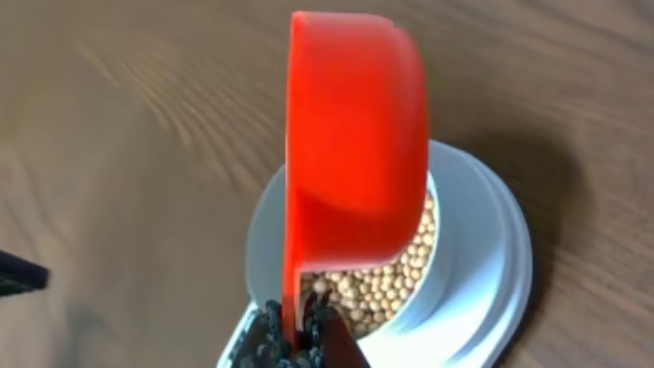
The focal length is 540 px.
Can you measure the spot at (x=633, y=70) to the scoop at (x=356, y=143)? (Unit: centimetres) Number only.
27.5
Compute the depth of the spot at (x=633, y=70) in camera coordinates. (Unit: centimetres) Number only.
30.9
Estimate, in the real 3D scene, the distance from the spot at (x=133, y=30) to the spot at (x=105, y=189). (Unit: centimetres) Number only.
25.2
